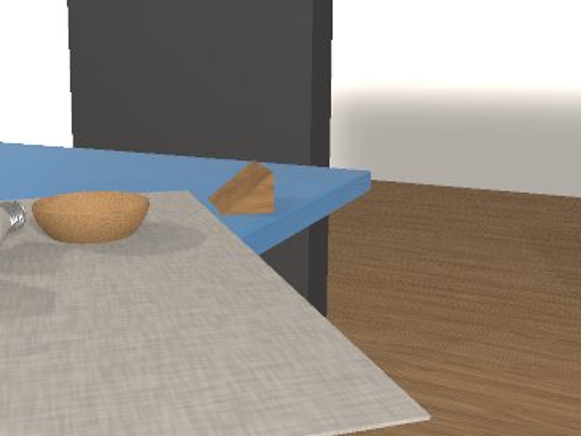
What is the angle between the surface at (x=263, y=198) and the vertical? 0°
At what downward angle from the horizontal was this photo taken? 13°
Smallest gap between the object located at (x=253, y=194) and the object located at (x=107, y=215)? 9 centimetres
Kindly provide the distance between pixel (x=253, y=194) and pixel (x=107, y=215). 18 centimetres
